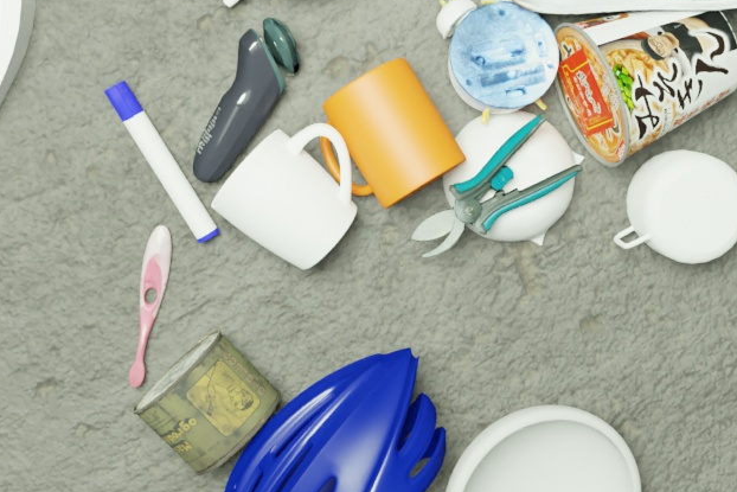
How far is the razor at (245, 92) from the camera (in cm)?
87.2
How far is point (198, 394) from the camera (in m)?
0.83
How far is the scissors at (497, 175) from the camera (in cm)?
87.5
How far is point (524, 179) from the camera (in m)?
0.89
